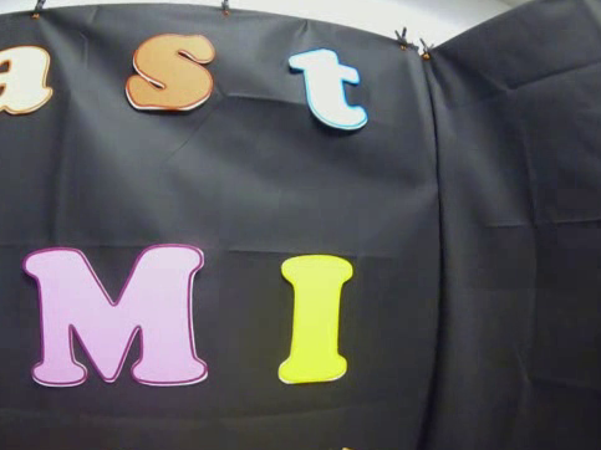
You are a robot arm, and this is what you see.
Prompt: Looking at this photo, what's the depth of the spot at (331, 389)? I need it in centimeters. Digits only.
Response: 79.1

Prompt: Give me the range from the camera to the spot at (561, 383). I need it in centimeters. Digits only.
Response: 62.5

Prompt: Pick the nearer of the spot at (517, 307) and the spot at (76, 407).
Response: spot at (76, 407)

Prompt: What's the camera's distance to the spot at (181, 170)? I need it in centimeters. Digits only.
Response: 74.0

